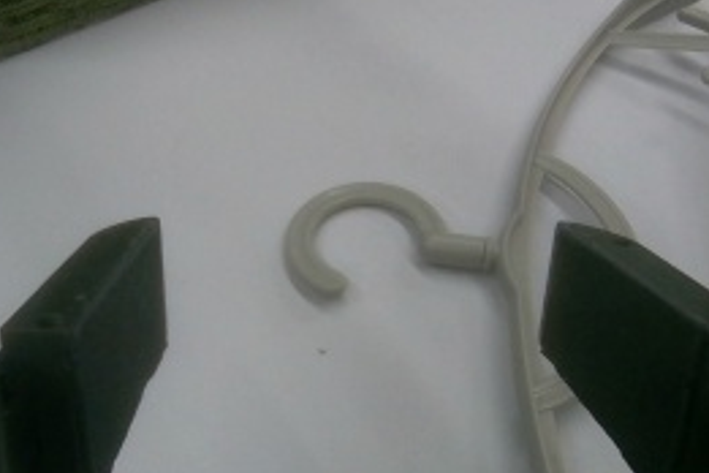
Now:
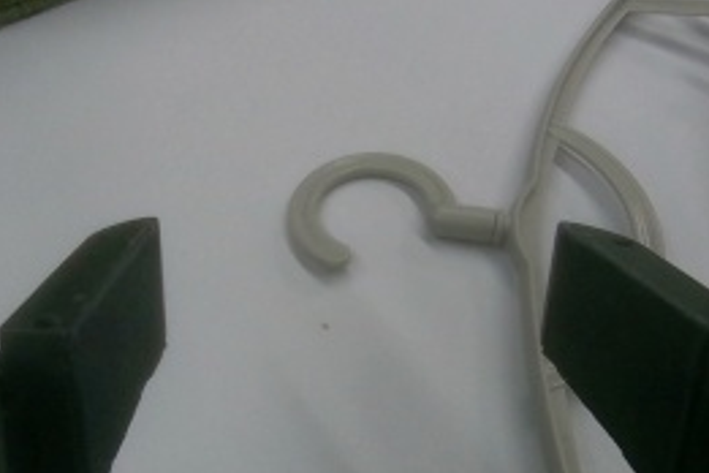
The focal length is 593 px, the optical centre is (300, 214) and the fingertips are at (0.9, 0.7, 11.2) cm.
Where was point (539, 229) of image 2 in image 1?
[526, 257]
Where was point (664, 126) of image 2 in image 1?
[644, 155]
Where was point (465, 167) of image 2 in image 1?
[455, 196]
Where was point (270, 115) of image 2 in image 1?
[266, 145]
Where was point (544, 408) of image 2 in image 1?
[533, 429]
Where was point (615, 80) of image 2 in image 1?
[597, 110]
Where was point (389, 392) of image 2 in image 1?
[385, 415]
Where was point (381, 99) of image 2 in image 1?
[373, 130]
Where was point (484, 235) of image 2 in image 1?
[474, 262]
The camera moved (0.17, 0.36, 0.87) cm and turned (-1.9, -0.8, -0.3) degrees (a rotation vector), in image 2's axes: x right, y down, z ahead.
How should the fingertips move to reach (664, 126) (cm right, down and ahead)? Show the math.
Match in image 1: (644, 155)
Lens distortion: small, but there's too little parallax to triangulate reliably
Estimated depth ≈ 25.7 cm
Right of the camera ≈ 15.9 cm
Down from the camera ≈ -3.9 cm
From the fingertips = (right, down, depth) − fingertips = (15.9, -3.9, 25.7) − (0.9, 0.7, 11.2) = (15.0, -4.6, 14.5) cm
Between the fingers? no
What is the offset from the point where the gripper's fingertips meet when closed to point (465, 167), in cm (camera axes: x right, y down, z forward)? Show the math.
Match in image 1: (455, 196)
Lens distortion: small
Corrected for the turn = (455, 196) rotated by (1.9, 0.8, 0.3) degrees = (464, 177)
Shift in y = 177 − 167 = 10 px
Pixels from centre = 177 − 214 = -37 px
Depth = (focal length × move down − pixels from centre × move ahead) / shift = (593 × 0.36 − (-37) × 0.87) / 10 = (213.48 − (-32.19)) / 10 = 245.67 / 10 = 24.6 cm
Right of the camera = (x − centre x) × depth / focal length = (465 − 300) × 24.6 / 593 = 6.8 cm
Down from the camera = (y − centre y) × depth / focal length = (167 − 214) × 24.6 / 593 = -1.9 cm
From the fingertips = (right, down, depth) − fingertips = (6.8, -1.9, 24.6) − (0.9, 0.7, 11.2) = (5.9, -2.6, 13.4) cm
Between the fingers? no
